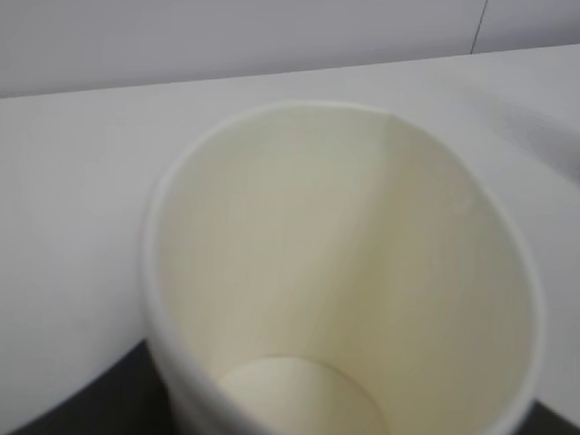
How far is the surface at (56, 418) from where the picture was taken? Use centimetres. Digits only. 7.2
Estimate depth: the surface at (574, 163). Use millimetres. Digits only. 283
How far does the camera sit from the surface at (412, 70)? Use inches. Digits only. 15.0
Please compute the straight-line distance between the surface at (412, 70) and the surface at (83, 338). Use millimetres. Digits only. 317
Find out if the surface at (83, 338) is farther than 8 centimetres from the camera yes
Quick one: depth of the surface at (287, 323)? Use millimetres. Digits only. 154
